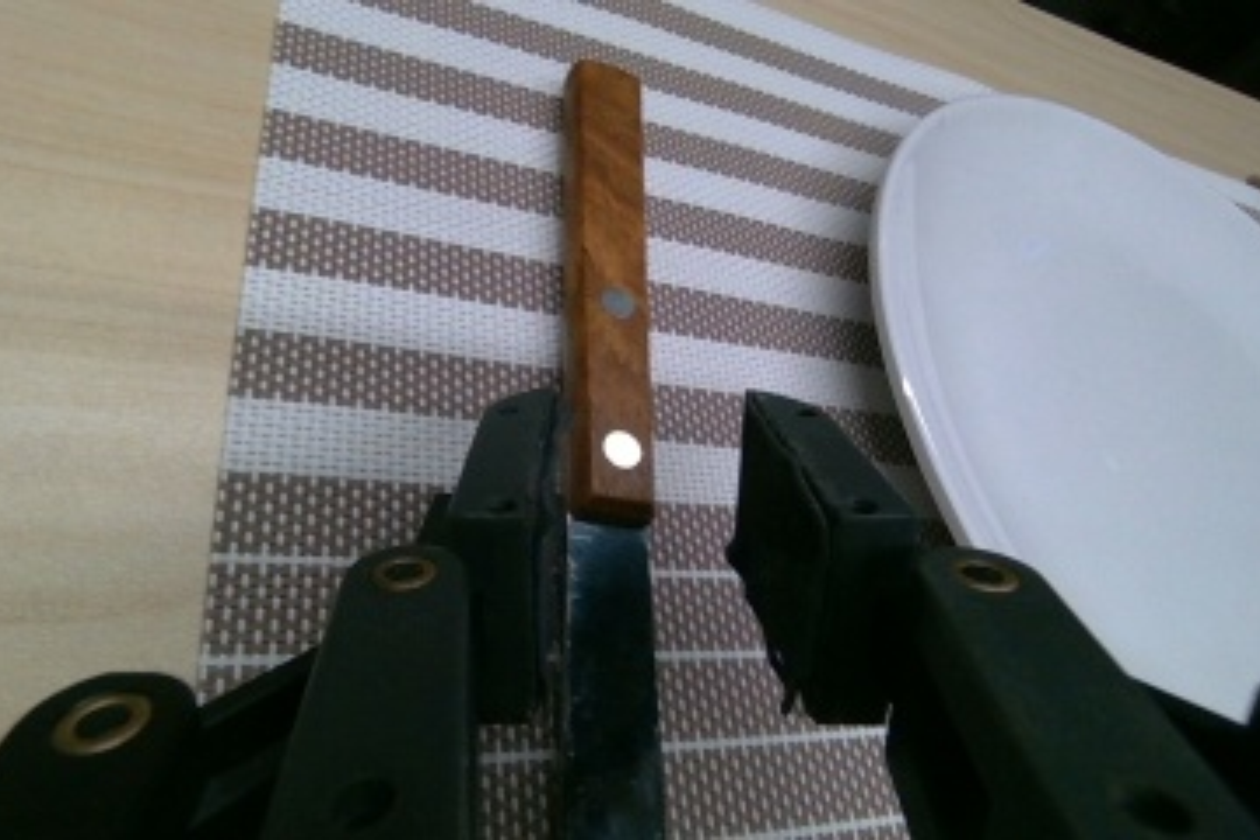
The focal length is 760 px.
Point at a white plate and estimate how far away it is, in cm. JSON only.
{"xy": [1104, 320], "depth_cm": 19.6}
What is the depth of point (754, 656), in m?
0.119
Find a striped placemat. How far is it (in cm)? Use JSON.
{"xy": [400, 327], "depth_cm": 12.2}
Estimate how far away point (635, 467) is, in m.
0.099
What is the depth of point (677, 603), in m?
0.118
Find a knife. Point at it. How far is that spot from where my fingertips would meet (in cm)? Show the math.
Where the fingertips would meet: at (652, 470), depth ≈ 11.4 cm
Knife: at (610, 778), depth ≈ 8.3 cm
Forward = object depth − fingertip depth = 8.3 − 11.4 = -3.1 cm
Right of the fingertips ≈ -0.7 cm
Down from the fingertips ≈ 3.2 cm
Straight-line distance = √(forward² + right² + down²) = √((-3.1)² + (-0.7)² + 3.2²) = 4.5 cm
